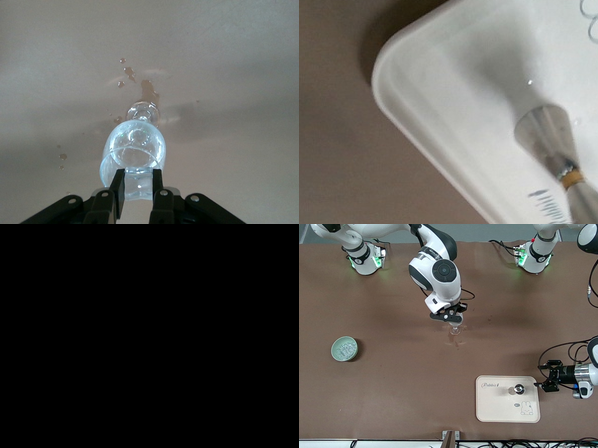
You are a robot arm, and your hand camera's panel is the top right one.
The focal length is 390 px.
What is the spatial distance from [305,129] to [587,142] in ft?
0.664

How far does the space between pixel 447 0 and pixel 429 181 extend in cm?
13.9

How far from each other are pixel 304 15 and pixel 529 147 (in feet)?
0.538

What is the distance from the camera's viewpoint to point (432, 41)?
0.213 m

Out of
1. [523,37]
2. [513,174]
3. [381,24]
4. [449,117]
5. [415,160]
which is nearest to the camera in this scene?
[381,24]

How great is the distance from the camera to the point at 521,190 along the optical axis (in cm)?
31.9

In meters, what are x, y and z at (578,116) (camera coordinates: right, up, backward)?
(0.093, -0.003, -0.276)

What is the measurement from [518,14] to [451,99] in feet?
0.209

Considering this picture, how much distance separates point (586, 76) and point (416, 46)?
114mm

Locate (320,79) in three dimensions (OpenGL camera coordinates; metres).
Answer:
(-0.068, 0.017, -0.215)

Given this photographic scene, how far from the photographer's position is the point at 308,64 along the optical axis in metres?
0.208

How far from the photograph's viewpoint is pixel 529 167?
0.301m

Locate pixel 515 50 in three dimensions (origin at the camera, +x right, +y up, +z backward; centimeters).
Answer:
(3.9, 3.6, -22.8)

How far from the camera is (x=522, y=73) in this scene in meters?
0.240

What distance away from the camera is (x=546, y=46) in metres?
0.231

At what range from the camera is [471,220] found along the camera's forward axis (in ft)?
1.101

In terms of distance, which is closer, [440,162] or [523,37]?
[523,37]

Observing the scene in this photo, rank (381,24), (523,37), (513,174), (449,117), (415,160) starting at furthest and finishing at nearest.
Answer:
(513,174), (415,160), (449,117), (523,37), (381,24)

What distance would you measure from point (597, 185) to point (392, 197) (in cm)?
18.2

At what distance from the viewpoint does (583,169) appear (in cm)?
31.9

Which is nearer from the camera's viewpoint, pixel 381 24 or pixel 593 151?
pixel 381 24

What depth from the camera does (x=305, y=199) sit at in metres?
0.274
